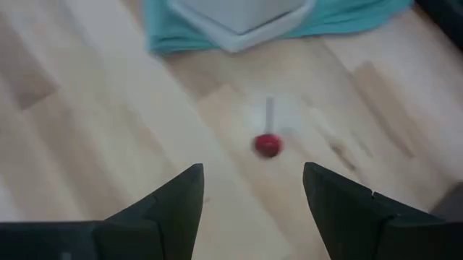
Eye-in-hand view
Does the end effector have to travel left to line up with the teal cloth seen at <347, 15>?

No

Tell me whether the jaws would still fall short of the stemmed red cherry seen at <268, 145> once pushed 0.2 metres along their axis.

No

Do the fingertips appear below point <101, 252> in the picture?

No.

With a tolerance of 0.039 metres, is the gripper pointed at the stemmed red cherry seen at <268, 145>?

Yes

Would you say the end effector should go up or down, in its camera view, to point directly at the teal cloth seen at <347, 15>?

Nudge it up.

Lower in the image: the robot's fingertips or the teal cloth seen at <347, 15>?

In the image, the robot's fingertips appear lower than the teal cloth seen at <347, 15>.

